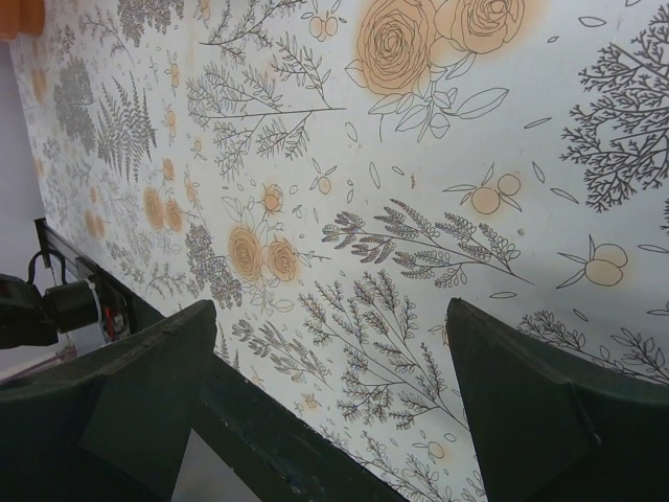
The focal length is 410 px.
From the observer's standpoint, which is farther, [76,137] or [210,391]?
[76,137]

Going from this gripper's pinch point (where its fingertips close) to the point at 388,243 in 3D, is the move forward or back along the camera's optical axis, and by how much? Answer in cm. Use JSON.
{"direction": "forward", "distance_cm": 4.9}

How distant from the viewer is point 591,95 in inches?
5.05

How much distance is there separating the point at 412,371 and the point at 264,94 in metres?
0.174

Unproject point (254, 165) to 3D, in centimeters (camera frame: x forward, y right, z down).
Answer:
(25.9, -5.1, -5.7)

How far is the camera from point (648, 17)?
0.115 meters

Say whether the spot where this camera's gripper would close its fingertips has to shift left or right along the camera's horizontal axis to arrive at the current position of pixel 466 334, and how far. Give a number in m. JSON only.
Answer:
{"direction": "right", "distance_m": 0.042}

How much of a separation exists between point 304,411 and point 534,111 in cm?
23.1

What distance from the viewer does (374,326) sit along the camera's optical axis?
0.715 feet

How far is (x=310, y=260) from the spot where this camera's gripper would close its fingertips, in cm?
9.4

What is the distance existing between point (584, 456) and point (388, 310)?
0.468 feet

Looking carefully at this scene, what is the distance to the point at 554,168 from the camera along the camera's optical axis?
14.0 centimetres

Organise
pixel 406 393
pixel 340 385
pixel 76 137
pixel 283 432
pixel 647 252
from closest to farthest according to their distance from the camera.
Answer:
pixel 647 252, pixel 406 393, pixel 340 385, pixel 283 432, pixel 76 137

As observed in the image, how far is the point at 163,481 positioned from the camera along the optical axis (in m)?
0.103

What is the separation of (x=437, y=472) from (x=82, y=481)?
18.4 centimetres

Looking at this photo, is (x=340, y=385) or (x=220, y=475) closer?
(x=340, y=385)

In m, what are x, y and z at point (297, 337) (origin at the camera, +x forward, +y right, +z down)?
(0.268, -0.024, 0.053)

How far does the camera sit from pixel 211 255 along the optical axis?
1.062 feet

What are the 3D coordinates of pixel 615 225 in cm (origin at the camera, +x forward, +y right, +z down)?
(13.2, 9.1, -1.0)

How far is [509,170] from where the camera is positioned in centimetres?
15.1

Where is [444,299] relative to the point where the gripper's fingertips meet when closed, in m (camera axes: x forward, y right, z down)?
(0.035, 0.051, 0.001)

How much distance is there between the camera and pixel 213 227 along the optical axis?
1.024 feet

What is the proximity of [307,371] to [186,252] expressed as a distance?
0.523ft

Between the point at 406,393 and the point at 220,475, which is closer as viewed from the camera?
the point at 406,393

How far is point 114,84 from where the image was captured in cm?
38.1

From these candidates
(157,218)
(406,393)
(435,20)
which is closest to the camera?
(435,20)

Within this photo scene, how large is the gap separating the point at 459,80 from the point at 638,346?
0.371 feet
